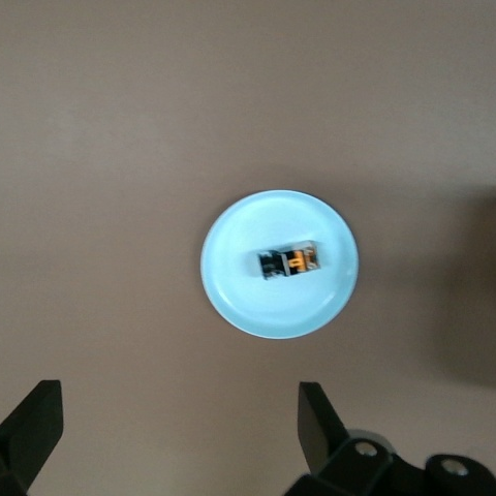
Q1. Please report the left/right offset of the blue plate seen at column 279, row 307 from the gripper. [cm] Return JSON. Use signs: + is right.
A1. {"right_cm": 10.3}

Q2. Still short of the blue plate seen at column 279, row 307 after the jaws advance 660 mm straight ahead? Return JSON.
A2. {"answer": false}

